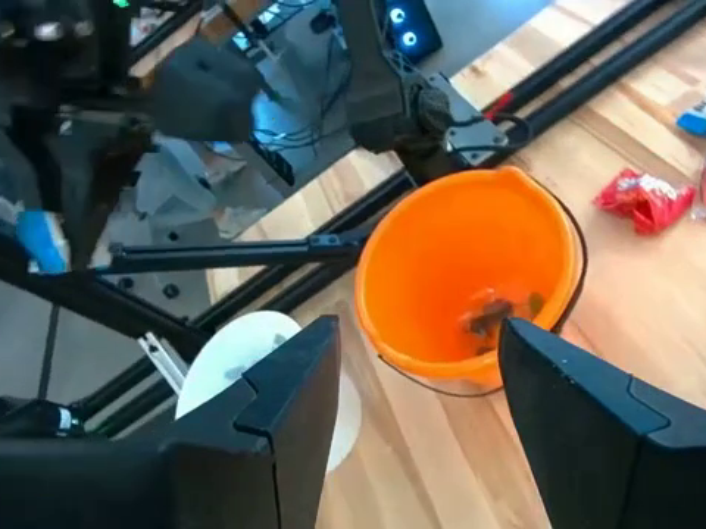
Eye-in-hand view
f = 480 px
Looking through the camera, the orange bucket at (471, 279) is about 0.440 m away.
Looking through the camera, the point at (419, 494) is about 0.409 m away.
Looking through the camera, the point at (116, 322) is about 0.521 m away.
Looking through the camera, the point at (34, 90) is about 0.218 m away.
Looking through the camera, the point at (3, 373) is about 2.685 m away.
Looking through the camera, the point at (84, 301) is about 0.489 m away.
